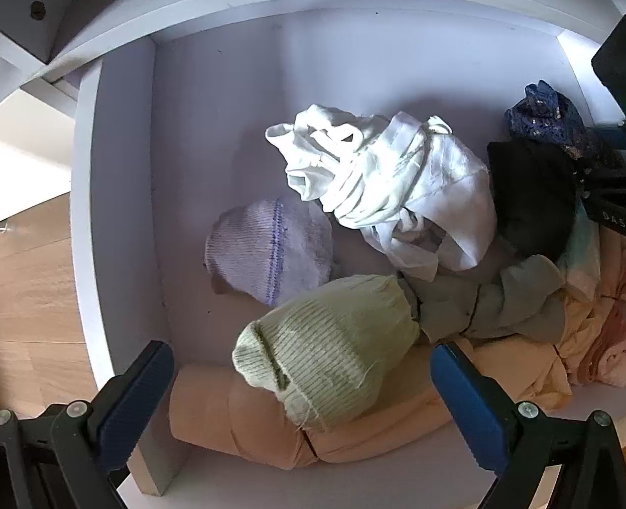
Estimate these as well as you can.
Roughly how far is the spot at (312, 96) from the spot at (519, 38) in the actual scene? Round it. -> Approximately 12 in.
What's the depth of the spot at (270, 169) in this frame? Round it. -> Approximately 10 in.
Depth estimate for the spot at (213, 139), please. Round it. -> Approximately 11 in.
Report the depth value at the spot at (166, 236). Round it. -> Approximately 11 in.
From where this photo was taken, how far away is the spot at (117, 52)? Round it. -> Approximately 8 in.
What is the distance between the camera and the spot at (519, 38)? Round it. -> Approximately 11 in.
